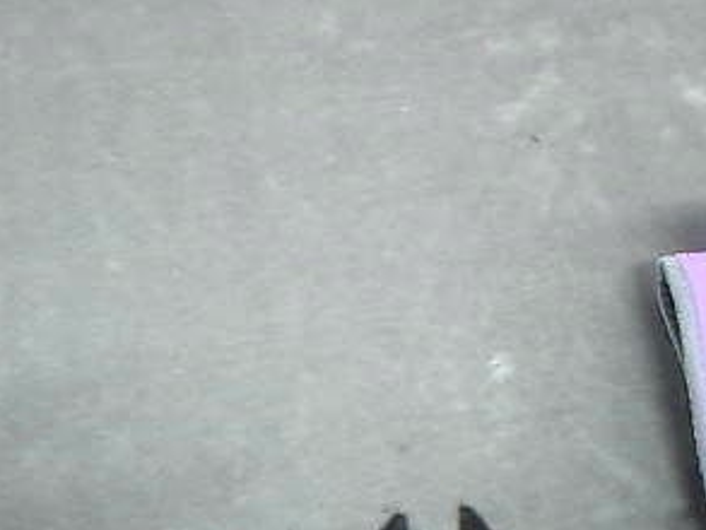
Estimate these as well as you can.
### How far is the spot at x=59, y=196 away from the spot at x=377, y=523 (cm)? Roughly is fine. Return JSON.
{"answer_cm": 16}

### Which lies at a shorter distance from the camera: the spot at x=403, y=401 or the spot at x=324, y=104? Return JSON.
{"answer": "spot at x=403, y=401"}

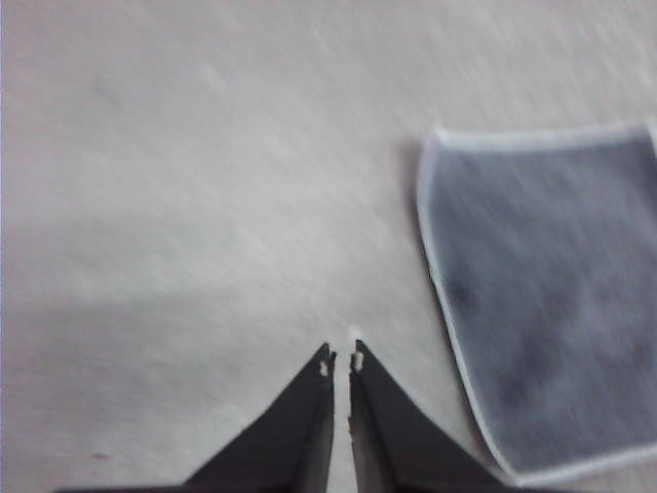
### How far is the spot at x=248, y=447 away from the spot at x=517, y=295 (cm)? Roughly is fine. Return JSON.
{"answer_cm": 29}

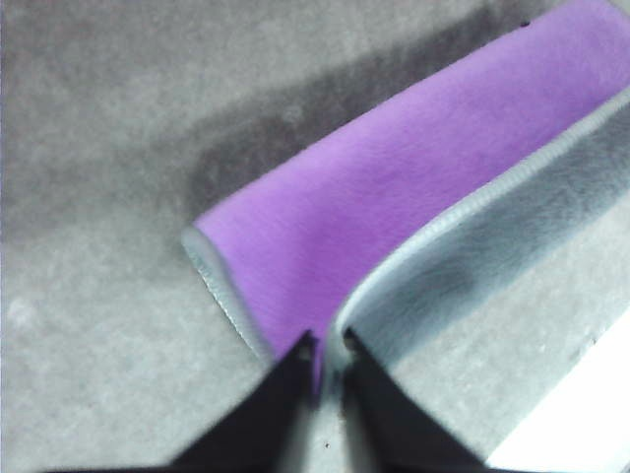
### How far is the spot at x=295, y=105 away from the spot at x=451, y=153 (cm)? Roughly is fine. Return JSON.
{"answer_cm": 7}

